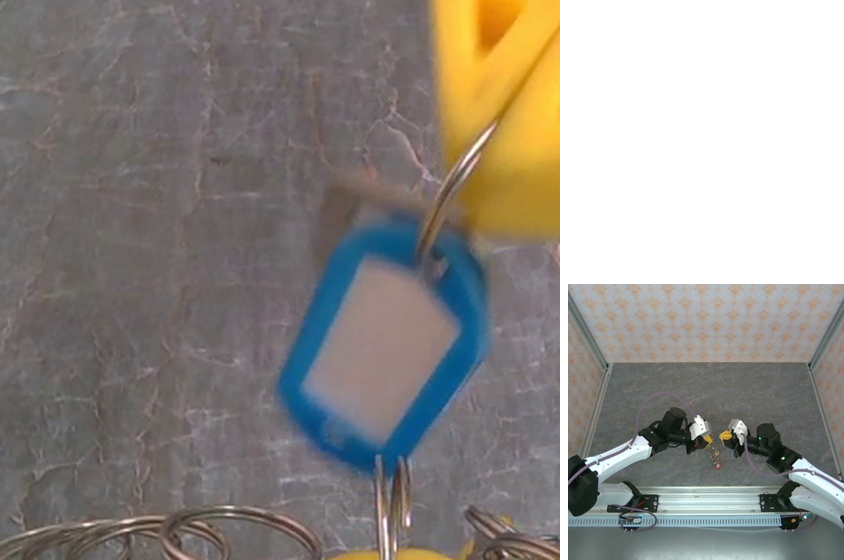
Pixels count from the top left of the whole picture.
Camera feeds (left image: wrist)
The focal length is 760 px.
Q1. Depth to point x=272, y=58, please. Answer in mm. No need to be exact. Format: JSON
A1. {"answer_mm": 372}

Q2. Tell me how far into the scene point x=220, y=283 sits, measured from the camera. Answer in mm. No need to be exact. Format: JSON
A2. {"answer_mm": 299}

Q3. How far is it from point x=272, y=58 over to point x=358, y=518? Answer in mm. No need to be exact. Format: JSON
A3. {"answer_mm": 225}

Q4. Calculate the distance from point x=295, y=100 to point x=220, y=283. Answer in mm. No need to be exact. Format: JSON
A4. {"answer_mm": 106}

Q5. Less than 790 mm between the lens and point x=237, y=158? Format: JSON
A5. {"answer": true}

Q6. Given 250 mm, is point x=295, y=100 nearer the camera than that? Format: JSON
A6. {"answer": false}

